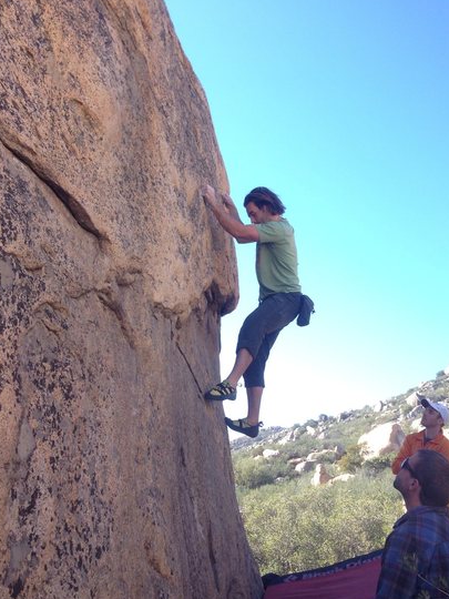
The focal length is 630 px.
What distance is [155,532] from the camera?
2986 mm

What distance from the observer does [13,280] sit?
2332 millimetres

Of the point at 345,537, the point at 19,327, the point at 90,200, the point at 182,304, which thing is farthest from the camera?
the point at 345,537

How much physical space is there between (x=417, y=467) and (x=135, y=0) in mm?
3253

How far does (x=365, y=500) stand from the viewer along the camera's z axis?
1170cm

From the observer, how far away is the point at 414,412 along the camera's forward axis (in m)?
28.9

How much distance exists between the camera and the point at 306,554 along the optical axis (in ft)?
31.3

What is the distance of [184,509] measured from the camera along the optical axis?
3.51m

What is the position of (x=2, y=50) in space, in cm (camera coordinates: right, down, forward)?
(-92, -103, 261)

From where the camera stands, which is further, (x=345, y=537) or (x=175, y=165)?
(x=345, y=537)

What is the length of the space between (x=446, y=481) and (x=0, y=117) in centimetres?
281

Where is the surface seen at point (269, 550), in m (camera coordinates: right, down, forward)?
(0.69, 3.83, 9.71)

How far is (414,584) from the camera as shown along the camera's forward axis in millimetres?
3033

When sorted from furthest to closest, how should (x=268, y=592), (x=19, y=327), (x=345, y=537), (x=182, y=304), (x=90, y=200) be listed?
1. (x=345, y=537)
2. (x=268, y=592)
3. (x=182, y=304)
4. (x=90, y=200)
5. (x=19, y=327)

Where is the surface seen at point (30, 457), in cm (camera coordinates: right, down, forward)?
(-68, 56, 223)

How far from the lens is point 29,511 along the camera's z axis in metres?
2.16

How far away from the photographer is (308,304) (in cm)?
528

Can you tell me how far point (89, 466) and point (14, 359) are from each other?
0.58 meters

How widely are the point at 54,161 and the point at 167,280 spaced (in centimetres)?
120

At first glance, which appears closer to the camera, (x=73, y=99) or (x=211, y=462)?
(x=73, y=99)

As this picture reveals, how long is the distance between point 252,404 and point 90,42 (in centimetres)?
294

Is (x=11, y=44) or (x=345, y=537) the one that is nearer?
(x=11, y=44)

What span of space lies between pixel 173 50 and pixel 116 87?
4.46 ft
